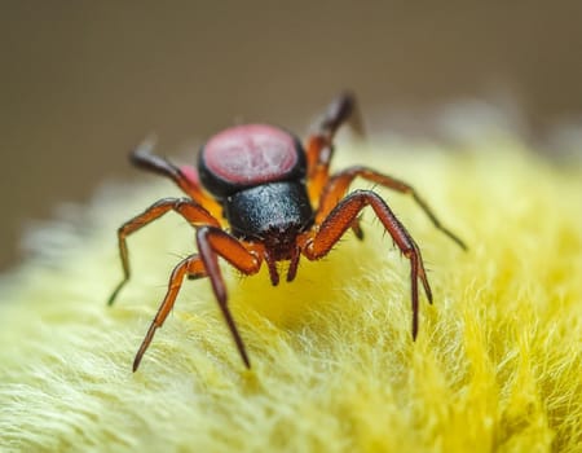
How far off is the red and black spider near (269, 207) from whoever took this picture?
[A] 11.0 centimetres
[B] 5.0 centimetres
[B] 5.0 centimetres
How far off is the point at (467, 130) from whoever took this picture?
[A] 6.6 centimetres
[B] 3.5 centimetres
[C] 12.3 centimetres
[A] 6.6 centimetres
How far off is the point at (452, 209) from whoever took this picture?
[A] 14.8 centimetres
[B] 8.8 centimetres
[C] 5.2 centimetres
[C] 5.2 centimetres
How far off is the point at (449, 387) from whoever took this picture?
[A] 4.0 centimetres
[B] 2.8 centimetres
[A] 4.0 centimetres
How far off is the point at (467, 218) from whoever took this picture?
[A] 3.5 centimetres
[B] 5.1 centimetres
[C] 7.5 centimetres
[B] 5.1 centimetres
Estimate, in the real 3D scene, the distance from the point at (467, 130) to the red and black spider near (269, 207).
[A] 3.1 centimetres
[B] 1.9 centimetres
[B] 1.9 centimetres
